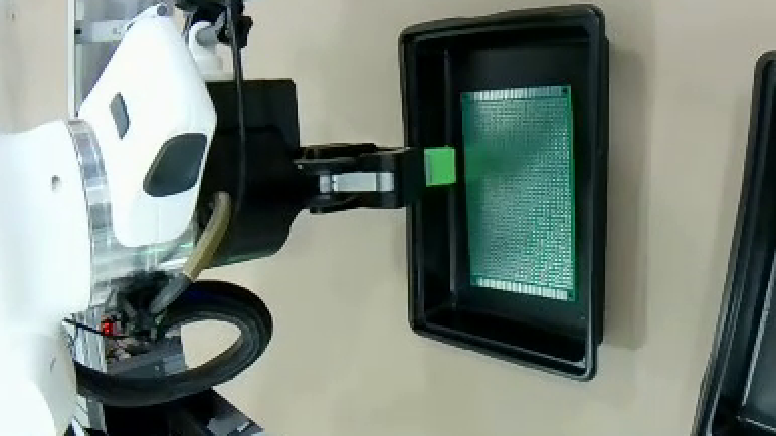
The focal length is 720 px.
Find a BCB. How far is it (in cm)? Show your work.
Location: (517, 191)
Edges: (516, 89), (524, 294)
Span in pixels = √((524 - 516)² + (294 - 89)²) = 205 px
True span ≈ 11.9 cm
Distance = focal length · true span / span in pixels = 720 · 11.9 / 205 = 41.8 cm
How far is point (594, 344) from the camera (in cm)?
37.8
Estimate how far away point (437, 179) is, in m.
0.413
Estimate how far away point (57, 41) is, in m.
1.310
